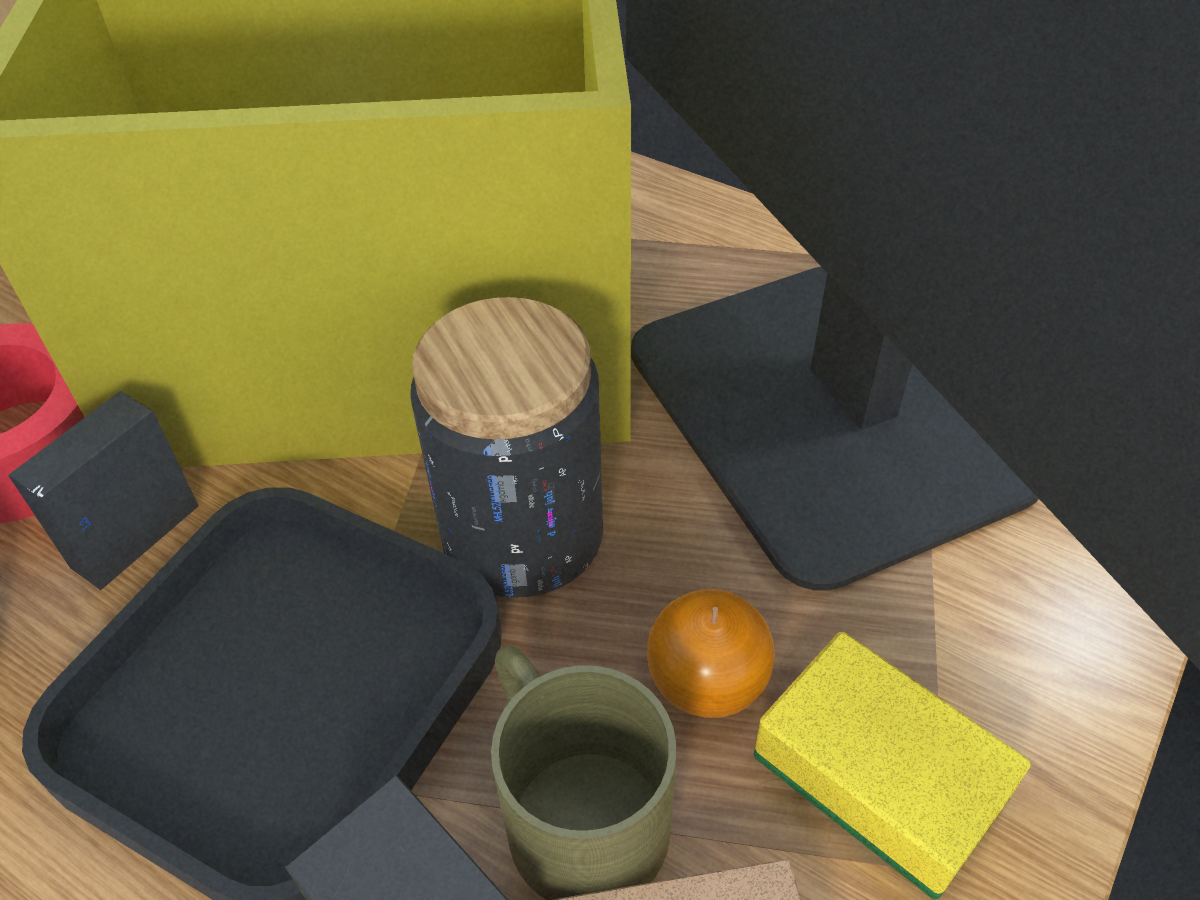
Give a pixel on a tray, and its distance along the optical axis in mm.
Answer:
(264,690), 535 mm

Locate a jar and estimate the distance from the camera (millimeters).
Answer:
[511, 442], 479 millimeters

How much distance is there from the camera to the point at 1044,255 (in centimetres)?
42.8

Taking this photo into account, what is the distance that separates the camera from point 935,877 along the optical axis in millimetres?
452

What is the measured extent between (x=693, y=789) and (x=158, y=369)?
34.7cm

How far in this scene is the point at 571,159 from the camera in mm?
493

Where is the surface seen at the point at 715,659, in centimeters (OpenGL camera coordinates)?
(5.1, -9.3, -48.7)

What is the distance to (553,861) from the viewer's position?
1.406 ft

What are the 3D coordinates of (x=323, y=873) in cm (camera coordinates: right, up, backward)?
(-10.5, -16.0, -41.4)

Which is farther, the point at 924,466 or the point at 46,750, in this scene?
the point at 924,466

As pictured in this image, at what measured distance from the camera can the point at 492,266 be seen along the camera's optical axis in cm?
53.7

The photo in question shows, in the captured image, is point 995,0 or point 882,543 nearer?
point 995,0

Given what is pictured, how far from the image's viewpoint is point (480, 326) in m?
0.505

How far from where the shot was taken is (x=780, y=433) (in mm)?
629

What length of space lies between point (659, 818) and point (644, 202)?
0.488m

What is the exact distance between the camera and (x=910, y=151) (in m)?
0.485

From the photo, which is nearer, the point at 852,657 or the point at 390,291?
the point at 852,657

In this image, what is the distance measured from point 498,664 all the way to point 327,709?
0.101 metres

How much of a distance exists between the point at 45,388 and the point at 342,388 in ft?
0.682
